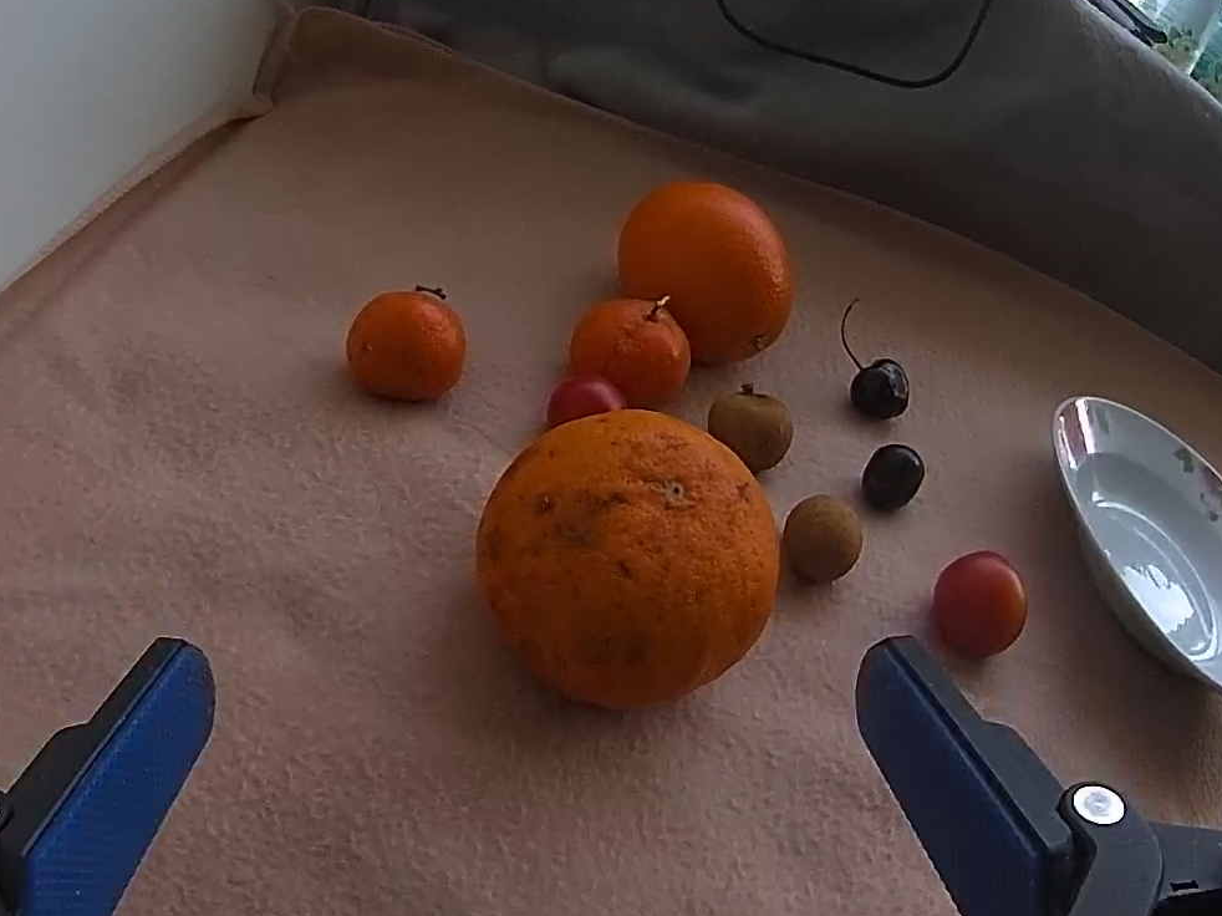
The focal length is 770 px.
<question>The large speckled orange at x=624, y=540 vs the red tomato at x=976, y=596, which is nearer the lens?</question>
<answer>The large speckled orange is nearer.</answer>
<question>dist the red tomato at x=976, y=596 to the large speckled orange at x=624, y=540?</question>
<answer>~12.9 cm</answer>
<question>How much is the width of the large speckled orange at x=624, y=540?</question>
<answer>6.8 cm or so.</answer>
